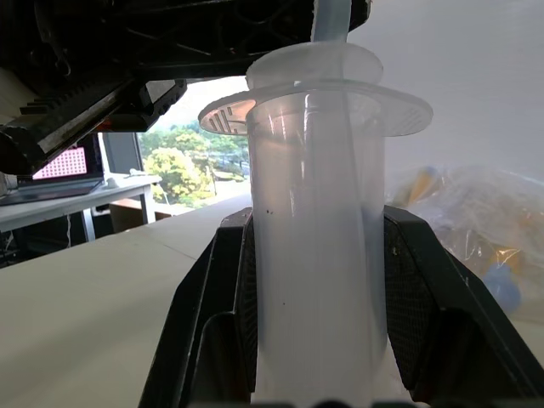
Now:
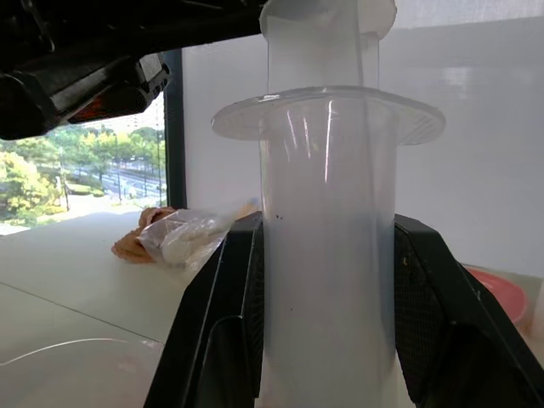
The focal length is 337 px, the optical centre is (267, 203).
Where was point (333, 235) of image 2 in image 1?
moved
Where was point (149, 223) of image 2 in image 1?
hidden
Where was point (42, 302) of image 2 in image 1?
hidden
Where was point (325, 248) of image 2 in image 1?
moved
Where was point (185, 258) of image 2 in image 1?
hidden
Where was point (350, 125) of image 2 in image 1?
moved
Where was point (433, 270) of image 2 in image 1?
on the gripper
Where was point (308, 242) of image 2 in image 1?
moved
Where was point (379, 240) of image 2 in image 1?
moved
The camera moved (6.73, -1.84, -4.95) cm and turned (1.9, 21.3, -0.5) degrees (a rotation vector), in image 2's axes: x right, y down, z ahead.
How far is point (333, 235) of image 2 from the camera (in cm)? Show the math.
Same point in image 1: it moved, so can't triangulate
Depth: about 7.8 cm
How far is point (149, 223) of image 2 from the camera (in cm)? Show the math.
Same point in image 1: hidden, so can't triangulate
Depth: about 53.5 cm
